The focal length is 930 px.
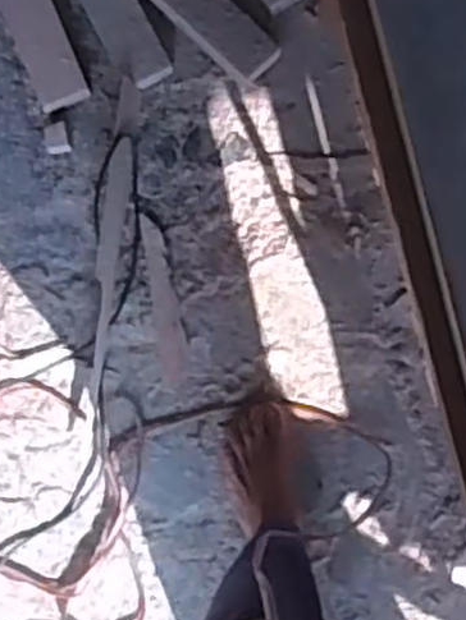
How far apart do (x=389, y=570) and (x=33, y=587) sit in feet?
1.568

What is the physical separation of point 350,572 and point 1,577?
0.470 meters

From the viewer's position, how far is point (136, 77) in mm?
1321

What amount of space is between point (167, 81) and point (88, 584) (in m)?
0.707

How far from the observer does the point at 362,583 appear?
1.221m

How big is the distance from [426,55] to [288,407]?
0.740m

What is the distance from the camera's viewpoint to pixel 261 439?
1223mm

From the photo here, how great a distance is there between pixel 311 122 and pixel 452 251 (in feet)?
2.539

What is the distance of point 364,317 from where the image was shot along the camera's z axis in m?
1.252

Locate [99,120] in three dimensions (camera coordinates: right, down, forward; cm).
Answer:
(-19.1, -27.1, 133.1)

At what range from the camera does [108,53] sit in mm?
1331

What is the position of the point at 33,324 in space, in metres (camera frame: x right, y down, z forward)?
(-0.279, 0.020, 1.300)

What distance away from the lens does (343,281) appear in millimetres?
1261

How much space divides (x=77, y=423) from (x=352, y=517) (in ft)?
1.281

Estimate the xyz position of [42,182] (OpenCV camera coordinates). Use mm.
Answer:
(-271, -183, 1328)

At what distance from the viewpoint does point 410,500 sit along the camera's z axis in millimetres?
1220

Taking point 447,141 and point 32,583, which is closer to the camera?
point 447,141

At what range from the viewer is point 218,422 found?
1.260 metres

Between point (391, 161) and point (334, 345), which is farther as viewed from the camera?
point (334, 345)

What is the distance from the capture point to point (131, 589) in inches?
48.80
